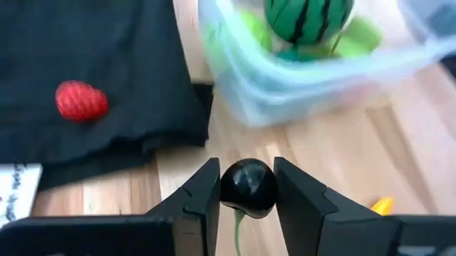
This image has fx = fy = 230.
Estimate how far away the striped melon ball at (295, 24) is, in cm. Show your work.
True size: about 4.9 cm
Opposite edges: (269, 24), (344, 24)
Apparent size = 344 - 269 = 75 px
Depth = focal length * true size / apparent size = 230 * 4.9 / 75 = 15.0 cm
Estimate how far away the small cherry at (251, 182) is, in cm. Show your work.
True size: about 2.2 cm
Opposite edges: (239, 211), (261, 161)
Apparent size = sqrt((261 - 239)^2 + (211 - 161)^2) = 55 px
Depth = focal length * true size / apparent size = 230 * 2.2 / 55 = 9.2 cm
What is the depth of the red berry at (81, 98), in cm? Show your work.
True size: about 2.6 cm
Opposite edges: (81, 81), (81, 121)
Apparent size = 121 - 81 = 40 px
Depth = focal length * true size / apparent size = 230 * 2.6 / 40 = 14.9 cm
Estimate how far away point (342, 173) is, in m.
0.17
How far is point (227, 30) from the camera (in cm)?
10.7
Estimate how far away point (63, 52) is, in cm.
16.9
